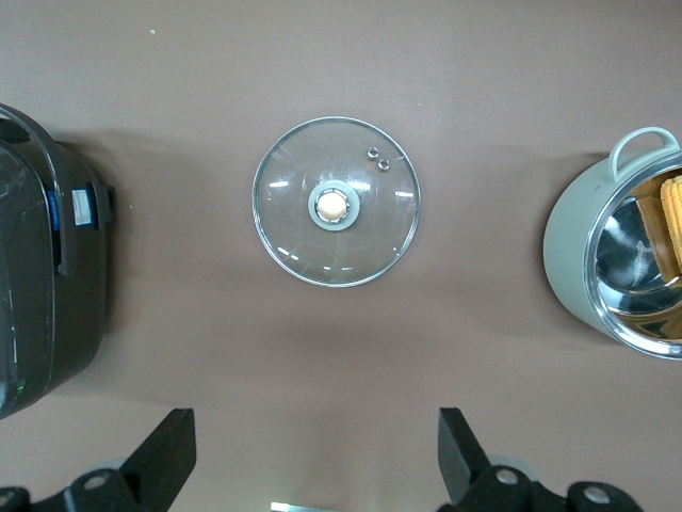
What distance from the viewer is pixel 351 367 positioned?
24.84 inches

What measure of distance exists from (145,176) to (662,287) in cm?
72.6

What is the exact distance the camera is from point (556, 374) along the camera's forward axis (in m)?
0.613

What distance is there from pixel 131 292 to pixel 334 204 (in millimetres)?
343

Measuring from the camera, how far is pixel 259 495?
0.680 m

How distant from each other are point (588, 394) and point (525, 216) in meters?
0.289

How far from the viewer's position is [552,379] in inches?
24.19

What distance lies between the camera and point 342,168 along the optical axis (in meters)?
0.579

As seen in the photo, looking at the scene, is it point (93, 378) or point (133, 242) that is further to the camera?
point (93, 378)

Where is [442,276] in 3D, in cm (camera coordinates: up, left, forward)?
(-2.3, -14.2, 59.8)

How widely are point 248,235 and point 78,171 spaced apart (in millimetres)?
229

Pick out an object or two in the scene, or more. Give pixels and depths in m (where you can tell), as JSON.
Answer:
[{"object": "corn", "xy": [672, 220]}, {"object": "pot", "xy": [575, 252], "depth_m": 0.476}, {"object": "lid", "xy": [338, 202], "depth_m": 0.569}]

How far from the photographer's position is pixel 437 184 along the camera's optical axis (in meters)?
0.575

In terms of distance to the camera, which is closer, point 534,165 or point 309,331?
point 534,165

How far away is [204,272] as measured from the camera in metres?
0.619

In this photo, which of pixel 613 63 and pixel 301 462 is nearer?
pixel 613 63

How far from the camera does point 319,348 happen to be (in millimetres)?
629

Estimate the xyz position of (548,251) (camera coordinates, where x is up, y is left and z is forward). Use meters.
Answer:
(0.013, -0.272, 0.549)
